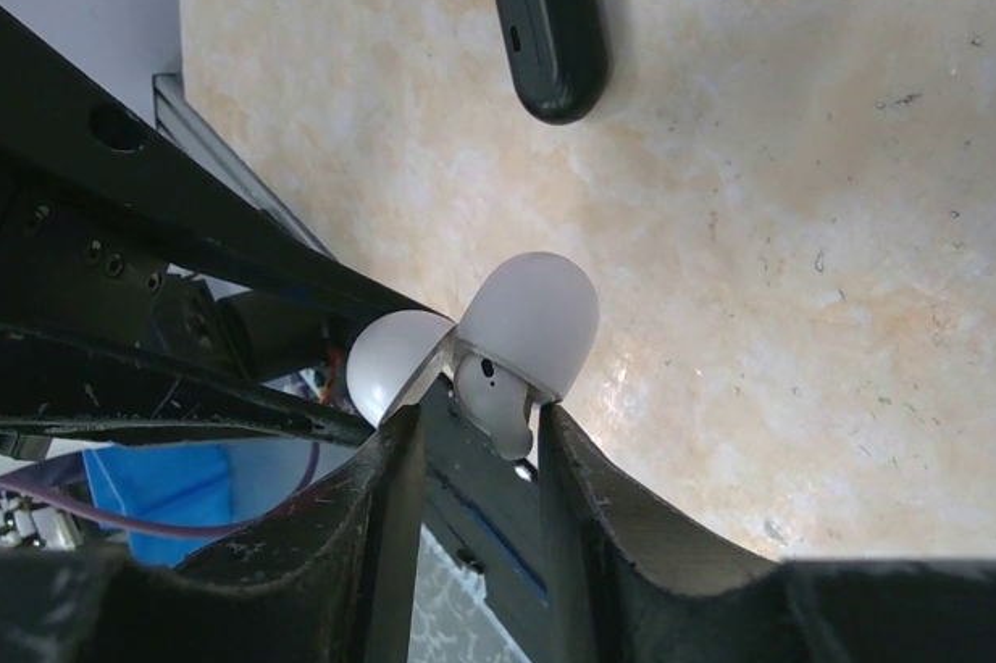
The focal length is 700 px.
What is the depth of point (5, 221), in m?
0.130
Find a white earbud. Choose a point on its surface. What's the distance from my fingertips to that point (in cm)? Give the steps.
Where the fingertips would meet: pixel (480, 416), depth ≈ 14.9 cm
White earbud: pixel (491, 391), depth ≈ 12.6 cm
Ahead = object depth - fingertip depth = 12.6 - 14.9 = -2.3 cm
Right of the fingertips ≈ 0.3 cm
Down from the fingertips ≈ -0.8 cm
Total distance = sqrt(ahead^2 + right^2 + down^2) = sqrt((-2.3)^2 + 0.3^2 + (-0.8)^2) = 2.5 cm
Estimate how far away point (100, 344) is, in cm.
12.1
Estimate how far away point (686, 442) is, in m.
0.282
